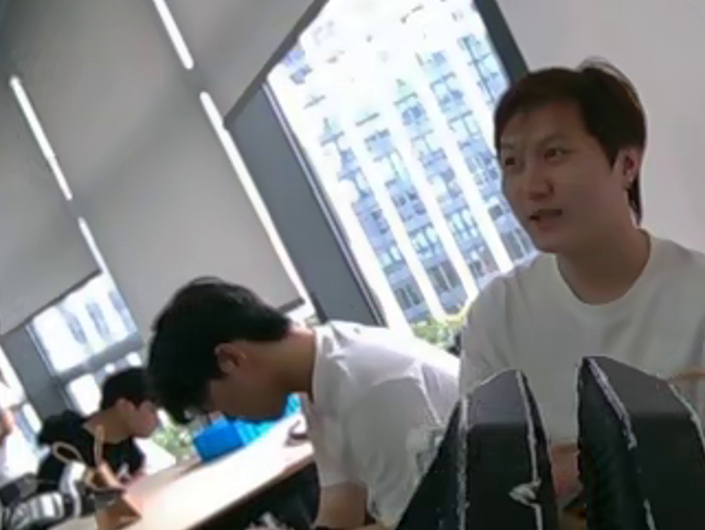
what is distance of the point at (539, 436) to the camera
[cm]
7.8

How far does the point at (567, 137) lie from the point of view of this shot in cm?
89.5

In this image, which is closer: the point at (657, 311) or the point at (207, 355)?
point at (657, 311)

